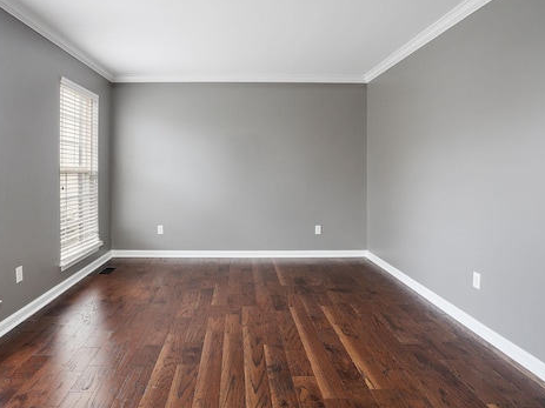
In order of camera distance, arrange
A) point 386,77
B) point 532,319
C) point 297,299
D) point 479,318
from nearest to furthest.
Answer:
point 532,319, point 479,318, point 297,299, point 386,77

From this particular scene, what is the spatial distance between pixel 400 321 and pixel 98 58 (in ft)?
13.2

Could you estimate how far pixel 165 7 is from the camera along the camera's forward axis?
7.87ft

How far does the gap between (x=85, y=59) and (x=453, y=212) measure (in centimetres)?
395

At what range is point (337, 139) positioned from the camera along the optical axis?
4.50m

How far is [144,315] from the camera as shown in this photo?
268 cm

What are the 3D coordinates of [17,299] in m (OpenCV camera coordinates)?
(-2.01, 0.75, 2.39)

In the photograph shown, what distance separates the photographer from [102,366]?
1.97 meters

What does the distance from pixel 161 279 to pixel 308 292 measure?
5.28ft

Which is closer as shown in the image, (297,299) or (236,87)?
(297,299)

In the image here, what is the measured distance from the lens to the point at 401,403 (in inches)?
72.0

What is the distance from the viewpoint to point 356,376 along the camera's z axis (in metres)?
2.03

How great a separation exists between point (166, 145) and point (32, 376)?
3.02 metres

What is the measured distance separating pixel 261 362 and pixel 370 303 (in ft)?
4.58

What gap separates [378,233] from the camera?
433cm

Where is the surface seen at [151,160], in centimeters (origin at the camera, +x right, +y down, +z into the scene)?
(-166, -60, 423)

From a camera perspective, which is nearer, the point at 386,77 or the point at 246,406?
the point at 246,406

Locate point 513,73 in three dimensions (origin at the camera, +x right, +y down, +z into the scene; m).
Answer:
(1.56, -0.86, 2.26)

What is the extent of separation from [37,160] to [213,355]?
7.14 ft

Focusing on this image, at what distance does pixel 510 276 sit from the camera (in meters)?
2.38

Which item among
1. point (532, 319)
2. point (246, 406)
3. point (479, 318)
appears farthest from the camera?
point (479, 318)

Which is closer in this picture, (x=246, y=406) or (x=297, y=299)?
(x=246, y=406)

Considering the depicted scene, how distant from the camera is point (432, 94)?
3125mm
